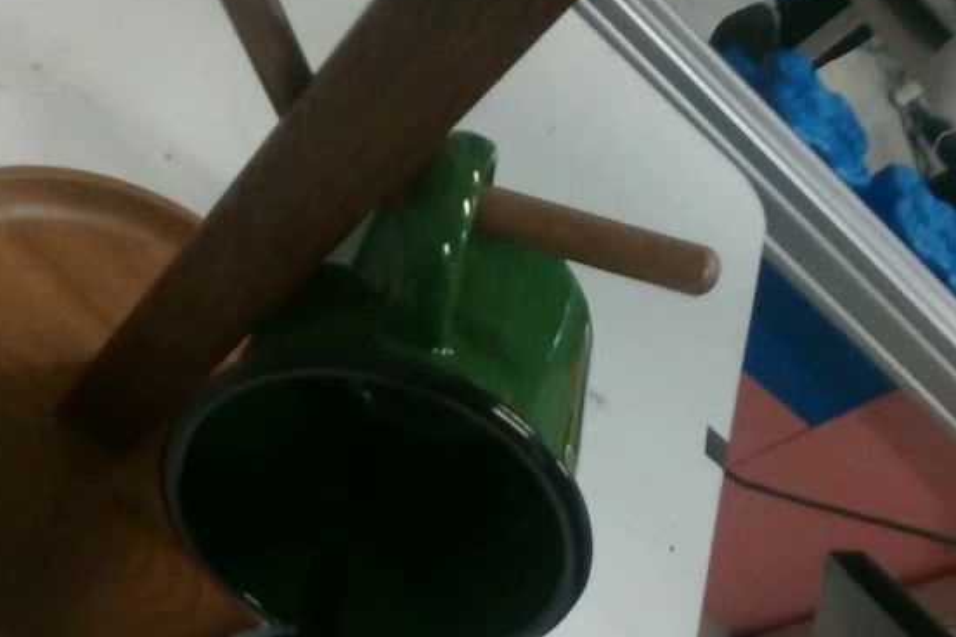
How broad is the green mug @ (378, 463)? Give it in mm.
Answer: 109
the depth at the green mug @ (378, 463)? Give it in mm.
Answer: 286
